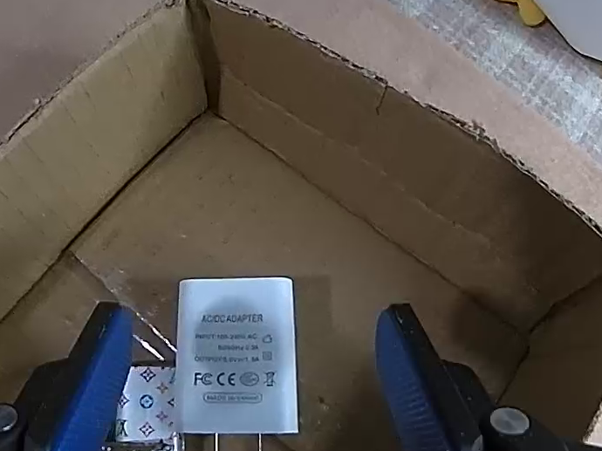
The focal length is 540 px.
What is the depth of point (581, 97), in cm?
22.1
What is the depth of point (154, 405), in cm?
15.6
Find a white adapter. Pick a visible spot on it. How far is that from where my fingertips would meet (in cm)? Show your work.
Where the fingertips would meet: pixel (256, 325), depth ≈ 12.9 cm
White adapter: pixel (239, 357), depth ≈ 14.6 cm
Forward = object depth − fingertip depth = 14.6 − 12.9 = 1.7 cm
Right of the fingertips ≈ -0.5 cm
Down from the fingertips ≈ 1.4 cm
Straight-line distance = √(forward² + right² + down²) = √(1.7² + (-0.5)² + 1.4²) = 2.3 cm
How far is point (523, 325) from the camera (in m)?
0.163
